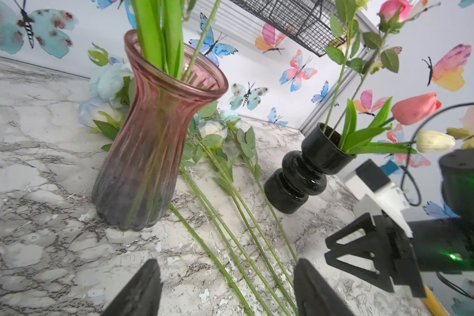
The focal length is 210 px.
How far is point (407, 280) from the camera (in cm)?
23.7
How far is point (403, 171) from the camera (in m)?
0.68
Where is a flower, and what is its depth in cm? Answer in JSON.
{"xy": [415, 108], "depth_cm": 25.7}
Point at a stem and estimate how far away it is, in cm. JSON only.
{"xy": [192, 232], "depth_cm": 32.2}
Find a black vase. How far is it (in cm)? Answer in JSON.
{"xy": [298, 180], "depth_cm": 41.9}
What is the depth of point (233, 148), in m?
0.55
